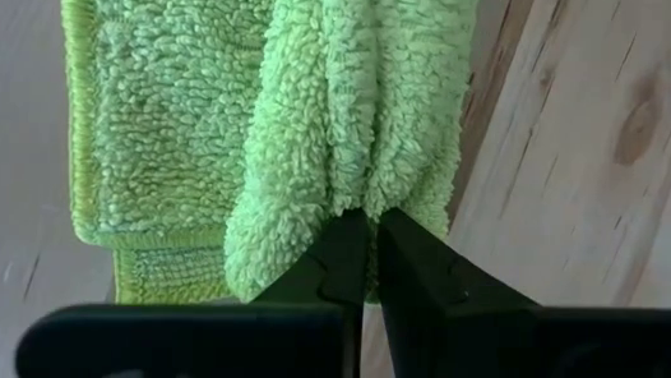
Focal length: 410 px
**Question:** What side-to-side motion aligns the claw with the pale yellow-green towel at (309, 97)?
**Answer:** left: 0.7 in

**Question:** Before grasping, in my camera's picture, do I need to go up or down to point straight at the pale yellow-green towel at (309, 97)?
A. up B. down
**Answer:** A

